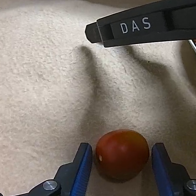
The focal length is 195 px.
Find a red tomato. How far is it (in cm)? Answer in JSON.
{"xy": [122, 154], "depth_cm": 10.7}
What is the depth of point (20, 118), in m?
0.123
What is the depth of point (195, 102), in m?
0.186
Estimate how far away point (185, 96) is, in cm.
18.7
